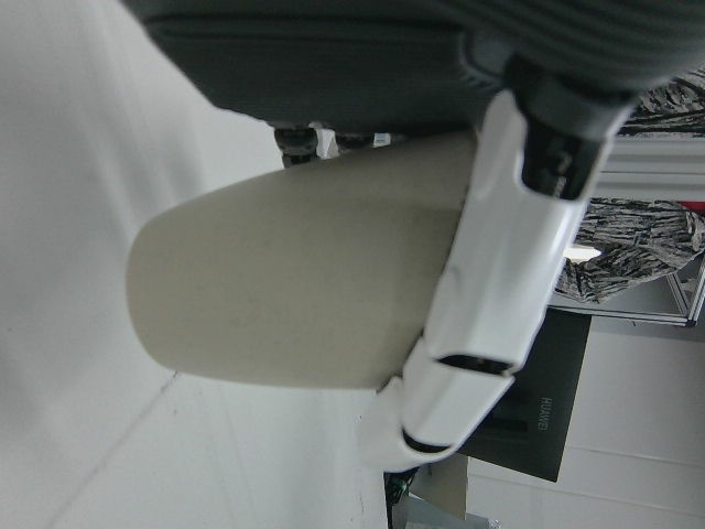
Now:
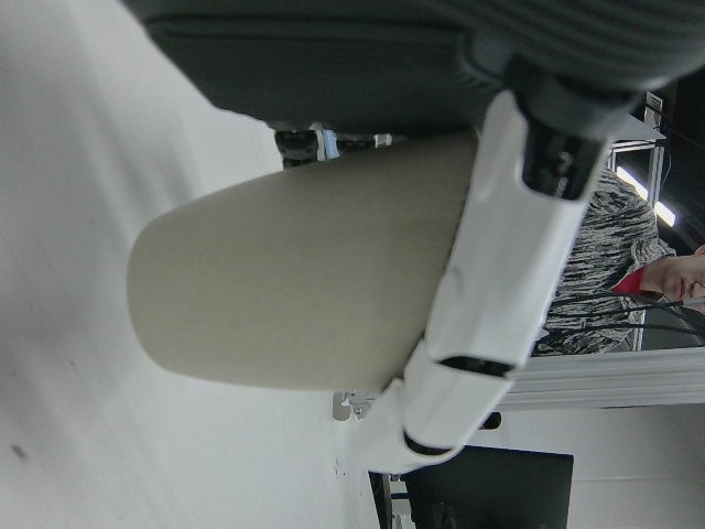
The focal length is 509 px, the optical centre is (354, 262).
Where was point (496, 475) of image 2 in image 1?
hidden
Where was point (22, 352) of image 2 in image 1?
out of view
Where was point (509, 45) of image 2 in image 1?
on the gripper
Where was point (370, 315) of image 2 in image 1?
moved
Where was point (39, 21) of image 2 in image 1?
out of view
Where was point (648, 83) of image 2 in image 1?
on the gripper
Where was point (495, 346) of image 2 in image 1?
moved
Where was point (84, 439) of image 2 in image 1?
out of view
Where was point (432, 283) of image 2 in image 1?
moved
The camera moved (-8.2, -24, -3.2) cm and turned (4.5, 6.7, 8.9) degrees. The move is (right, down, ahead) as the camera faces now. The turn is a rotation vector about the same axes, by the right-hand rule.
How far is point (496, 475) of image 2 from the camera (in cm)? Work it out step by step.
In image 1: hidden, so can't triangulate
Depth ≈ 97.2 cm
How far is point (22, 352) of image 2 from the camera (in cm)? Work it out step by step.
In image 1: out of view, so can't triangulate
Depth ≈ 17.5 cm
